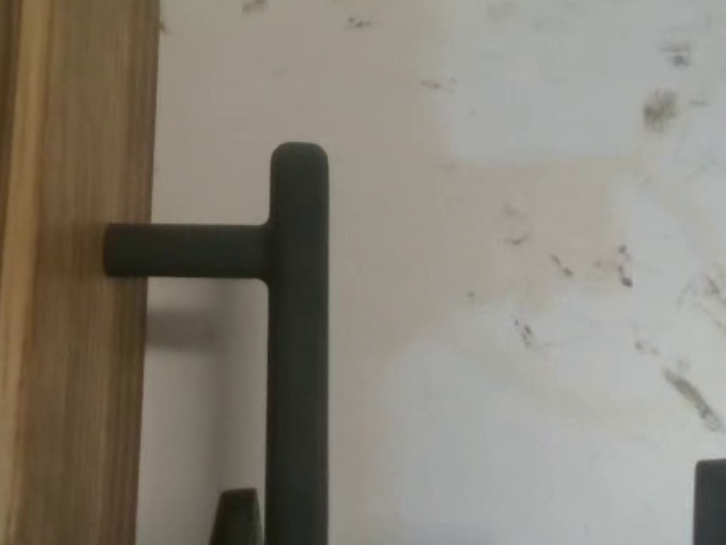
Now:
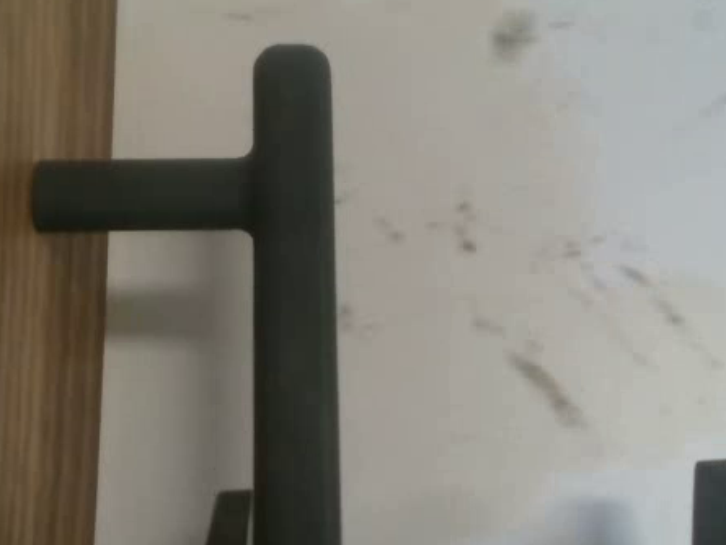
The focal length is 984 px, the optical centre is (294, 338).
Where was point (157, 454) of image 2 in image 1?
[377, 446]
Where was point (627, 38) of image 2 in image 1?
out of view
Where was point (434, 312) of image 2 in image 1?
[600, 336]
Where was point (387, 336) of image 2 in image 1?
[562, 355]
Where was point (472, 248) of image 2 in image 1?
[629, 284]
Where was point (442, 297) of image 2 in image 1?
[607, 324]
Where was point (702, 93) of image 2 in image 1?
out of view
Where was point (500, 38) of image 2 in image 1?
[649, 111]
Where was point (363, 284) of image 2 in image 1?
[540, 312]
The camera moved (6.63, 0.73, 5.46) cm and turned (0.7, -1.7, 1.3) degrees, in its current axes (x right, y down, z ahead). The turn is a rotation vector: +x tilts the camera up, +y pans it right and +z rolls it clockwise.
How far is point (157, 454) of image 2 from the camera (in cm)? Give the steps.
In image 1: (377, 446)
Lens distortion: small
With the camera's turn undone = (377, 446) rotated by (-0.7, 1.7, -1.3) degrees = (409, 456)
Disparity in x = 409 - 157 = 252 px
Pixels from centre = 409 - 294 = 115 px
Depth = (focal length × move right - pixels from centre × move ahead) / disparity = (984 × 6.63 - 115 × 5.46) / 252 = (6523.92 - 627.9) / 252 = 5896.02 / 252 = 23.4 cm
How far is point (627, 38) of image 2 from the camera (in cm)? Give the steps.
In image 1: out of view, so can't triangulate
Depth ≈ 25.2 cm
